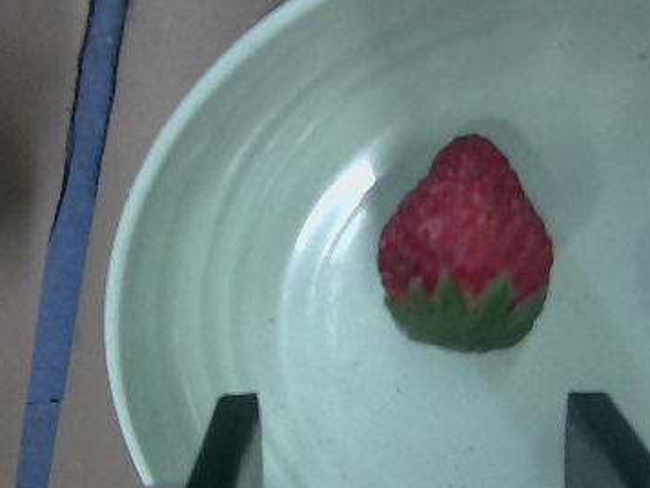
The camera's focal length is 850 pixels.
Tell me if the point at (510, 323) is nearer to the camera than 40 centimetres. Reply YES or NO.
YES
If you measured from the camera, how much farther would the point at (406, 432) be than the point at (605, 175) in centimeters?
Roughly 4.2 centimetres.
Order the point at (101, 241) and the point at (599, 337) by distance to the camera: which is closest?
The point at (599, 337) is closer to the camera.
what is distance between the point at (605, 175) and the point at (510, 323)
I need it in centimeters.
Close to 3.5 centimetres.
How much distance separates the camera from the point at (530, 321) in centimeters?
It's 17.1 centimetres away.
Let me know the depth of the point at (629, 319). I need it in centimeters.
It's 17.0 centimetres away.
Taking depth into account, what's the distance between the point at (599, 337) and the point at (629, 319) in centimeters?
I get 0.7 centimetres.
